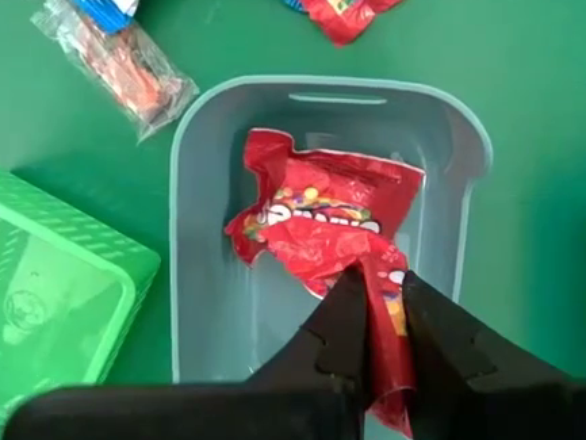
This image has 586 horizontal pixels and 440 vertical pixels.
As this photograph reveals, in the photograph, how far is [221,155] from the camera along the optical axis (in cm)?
17.2

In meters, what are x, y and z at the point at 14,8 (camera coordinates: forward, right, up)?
(0.209, -0.125, 0.095)

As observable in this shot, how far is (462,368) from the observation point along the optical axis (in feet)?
0.20

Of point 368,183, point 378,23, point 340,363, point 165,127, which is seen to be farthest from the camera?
point 165,127

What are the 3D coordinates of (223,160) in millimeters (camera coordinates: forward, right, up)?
(175, -26, 23)

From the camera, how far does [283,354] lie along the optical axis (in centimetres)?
6.7

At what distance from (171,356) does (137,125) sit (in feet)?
0.37

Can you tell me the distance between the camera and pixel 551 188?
0.18 meters

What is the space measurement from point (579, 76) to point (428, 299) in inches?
5.98

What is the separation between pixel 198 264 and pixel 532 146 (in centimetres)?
14.9

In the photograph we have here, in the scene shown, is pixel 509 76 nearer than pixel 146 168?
Yes

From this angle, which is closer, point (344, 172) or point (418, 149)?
point (344, 172)

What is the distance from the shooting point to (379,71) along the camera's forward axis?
0.619ft

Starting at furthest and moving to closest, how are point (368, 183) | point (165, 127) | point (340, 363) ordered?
point (165, 127), point (368, 183), point (340, 363)

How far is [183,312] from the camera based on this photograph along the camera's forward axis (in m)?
0.16

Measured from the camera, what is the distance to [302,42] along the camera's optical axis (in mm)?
191

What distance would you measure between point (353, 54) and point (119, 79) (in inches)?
4.00

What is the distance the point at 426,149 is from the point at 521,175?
0.147 ft

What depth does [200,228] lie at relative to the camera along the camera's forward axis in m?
0.17

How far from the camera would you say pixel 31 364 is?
0.24 m

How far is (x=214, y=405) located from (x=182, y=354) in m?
0.14

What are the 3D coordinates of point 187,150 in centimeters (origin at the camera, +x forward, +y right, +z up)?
(14.9, -3.4, 2.3)

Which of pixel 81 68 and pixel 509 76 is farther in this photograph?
pixel 81 68
